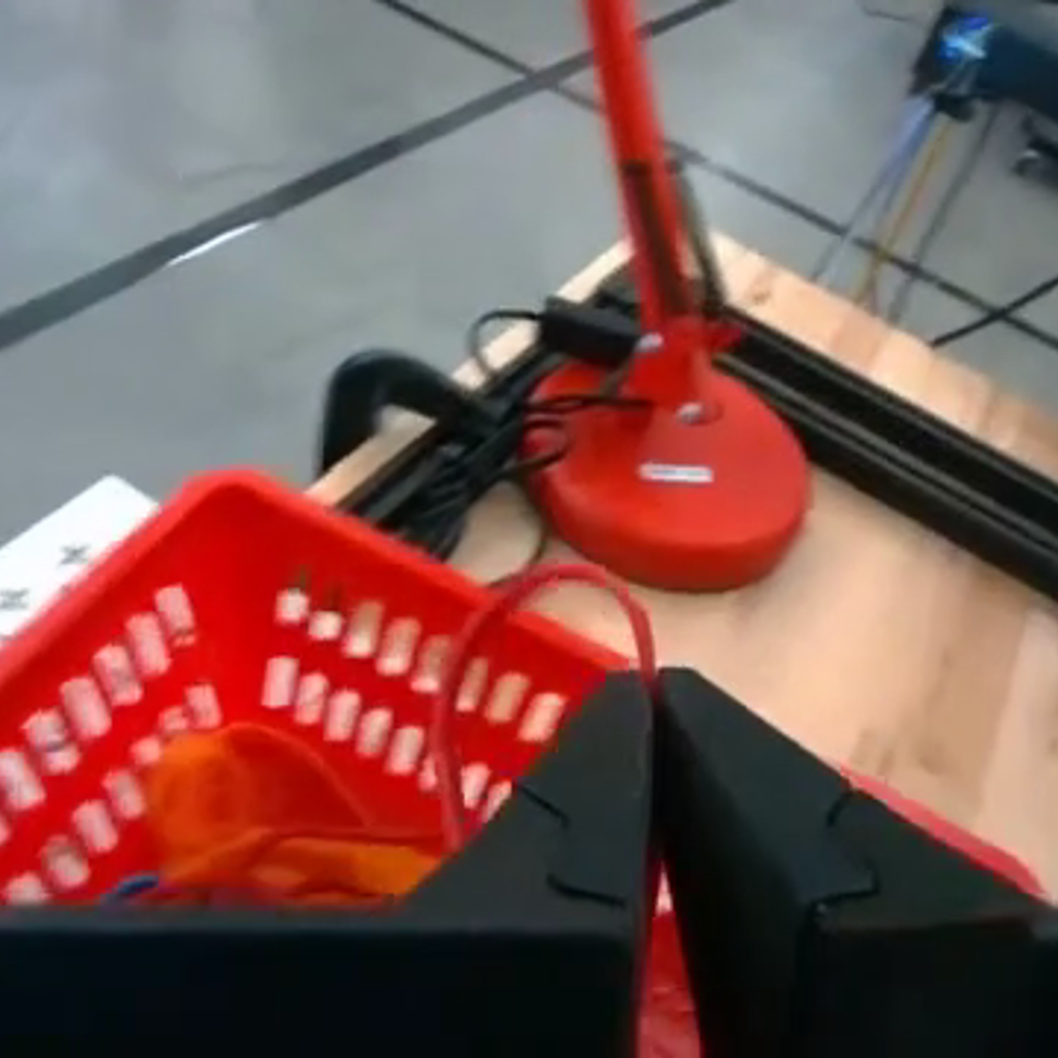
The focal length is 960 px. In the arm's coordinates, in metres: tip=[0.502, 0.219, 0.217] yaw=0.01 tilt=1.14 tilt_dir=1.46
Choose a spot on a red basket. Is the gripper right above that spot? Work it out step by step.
Red basket: pixel (60, 768)
Going straight down, the gripper lands: below the image
Offset right in the image ≈ -0.077 m
Offset up in the image ≈ 0.014 m
Image right, in the arm's axes = (cos(yaw), sin(yaw)) = (cos(0.01), sin(0.01)) = (1.000, 0.010)
Image up, in the arm's axes = (-sin(yaw), cos(yaw)) = (-0.010, 1.000)
Move = offset right · image right + offset up · image up = -0.077 · (1.000, 0.010) + 0.014 · (-0.010, 1.000) = (-0.077, 0.013) m
Target = tip + move = (0.502, 0.219) + (-0.077, 0.013) = (0.425, 0.232) m
Distance to move = √((-0.077)² + 0.013²) = 0.078 m
Lined up (within 0.02 m)? 0.078 ≥ 0.02, so no
